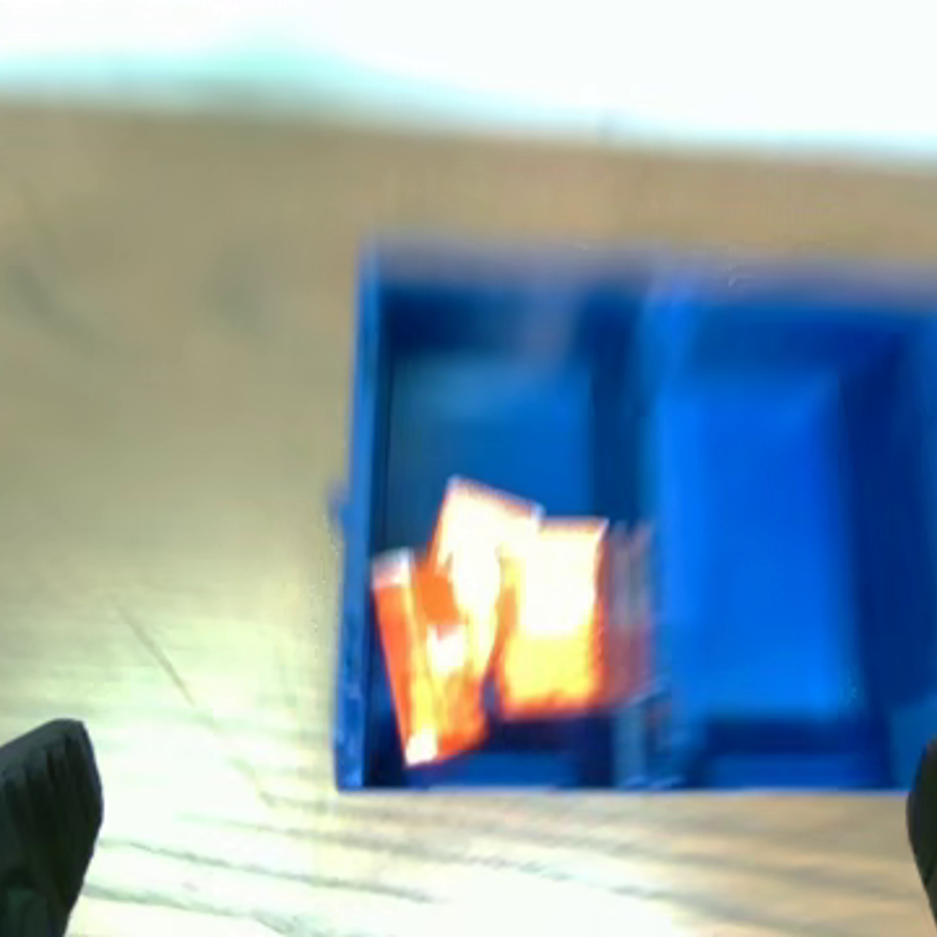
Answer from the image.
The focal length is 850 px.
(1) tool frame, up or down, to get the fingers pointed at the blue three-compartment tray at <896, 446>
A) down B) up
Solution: A)
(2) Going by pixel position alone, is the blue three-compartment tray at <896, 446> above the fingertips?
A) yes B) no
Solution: A)
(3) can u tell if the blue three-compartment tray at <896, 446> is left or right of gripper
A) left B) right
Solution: B)
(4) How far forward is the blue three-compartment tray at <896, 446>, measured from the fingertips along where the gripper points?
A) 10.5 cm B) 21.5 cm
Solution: B)
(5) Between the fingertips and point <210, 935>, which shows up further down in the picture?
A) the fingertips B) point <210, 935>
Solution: B)
